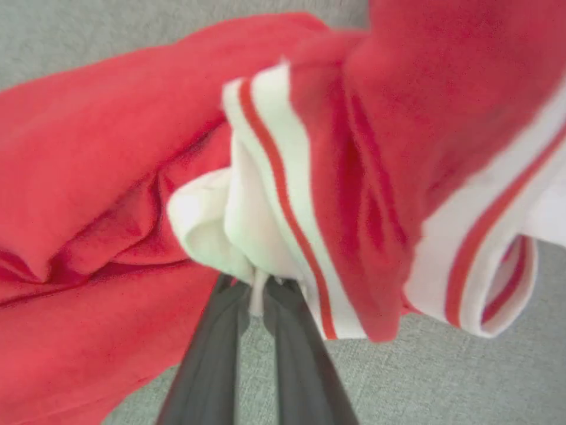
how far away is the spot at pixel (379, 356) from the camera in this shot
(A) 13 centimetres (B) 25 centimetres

(A) 13 centimetres

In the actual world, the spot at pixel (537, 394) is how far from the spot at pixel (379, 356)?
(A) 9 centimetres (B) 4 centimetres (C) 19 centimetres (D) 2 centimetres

(A) 9 centimetres

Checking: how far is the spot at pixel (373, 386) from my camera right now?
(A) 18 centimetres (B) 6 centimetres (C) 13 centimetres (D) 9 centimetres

(C) 13 centimetres

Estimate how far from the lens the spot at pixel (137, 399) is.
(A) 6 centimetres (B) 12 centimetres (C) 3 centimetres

(B) 12 centimetres

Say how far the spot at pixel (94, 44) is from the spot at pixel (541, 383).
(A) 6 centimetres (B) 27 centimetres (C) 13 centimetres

(B) 27 centimetres

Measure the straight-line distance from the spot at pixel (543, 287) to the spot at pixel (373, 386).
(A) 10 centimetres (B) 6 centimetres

(A) 10 centimetres

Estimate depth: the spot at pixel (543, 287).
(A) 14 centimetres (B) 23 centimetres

(A) 14 centimetres

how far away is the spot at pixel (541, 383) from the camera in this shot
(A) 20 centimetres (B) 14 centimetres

(B) 14 centimetres

